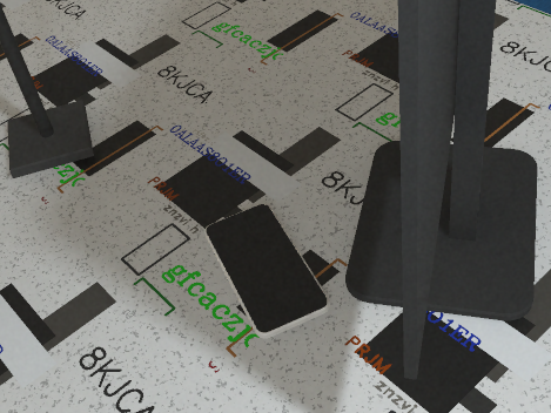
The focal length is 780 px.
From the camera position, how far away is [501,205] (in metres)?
0.774

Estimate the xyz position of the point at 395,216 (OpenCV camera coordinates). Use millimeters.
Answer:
(120, 10, 782)

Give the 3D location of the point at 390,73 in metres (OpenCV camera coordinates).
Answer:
(0.143, -0.166, 0.961)

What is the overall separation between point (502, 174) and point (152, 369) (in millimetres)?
402

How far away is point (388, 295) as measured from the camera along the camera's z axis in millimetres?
716

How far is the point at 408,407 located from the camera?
2.126 feet

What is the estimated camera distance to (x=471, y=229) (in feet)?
2.418

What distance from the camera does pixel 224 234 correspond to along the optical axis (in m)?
0.796

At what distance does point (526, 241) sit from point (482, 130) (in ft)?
0.487

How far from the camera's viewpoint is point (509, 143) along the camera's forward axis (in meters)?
0.848

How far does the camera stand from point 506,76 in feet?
3.045

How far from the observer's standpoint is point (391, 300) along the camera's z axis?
71.3 cm
